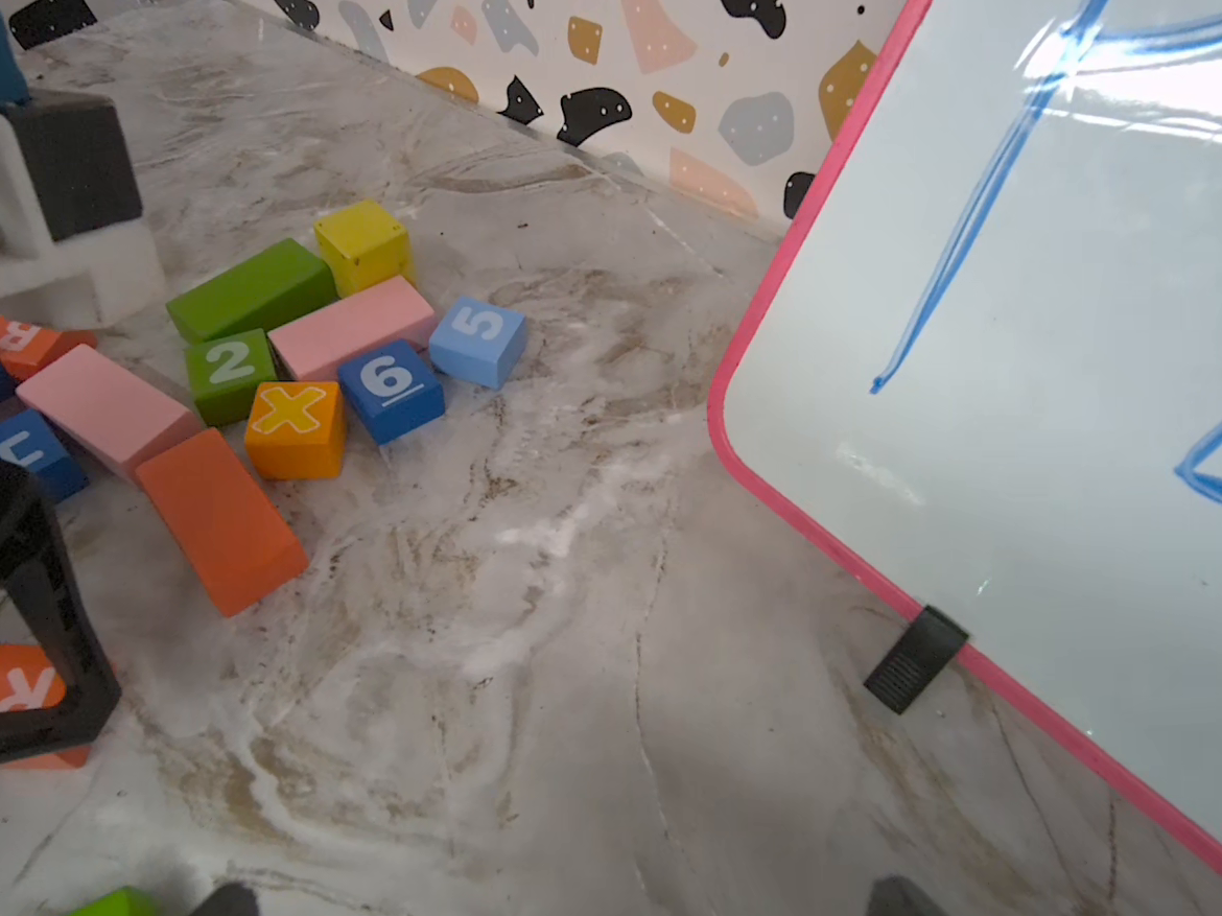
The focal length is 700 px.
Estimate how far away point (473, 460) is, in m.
0.26
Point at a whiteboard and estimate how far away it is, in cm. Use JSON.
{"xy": [1155, 372], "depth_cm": 16.4}
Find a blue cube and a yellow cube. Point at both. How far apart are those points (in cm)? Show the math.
Blue cube: pixel (389, 384), depth ≈ 26.0 cm
Yellow cube: pixel (361, 237), depth ≈ 28.6 cm
Offset across the image ≈ 6.3 cm
Depth offset = 28.6 − 26.0 = 2.6 cm
Distance = √(offset across the image² + depth offset²) = √(6.3² + 2.6²) = 6.8 cm
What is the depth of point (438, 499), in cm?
25.1
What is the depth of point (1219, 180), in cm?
15.1
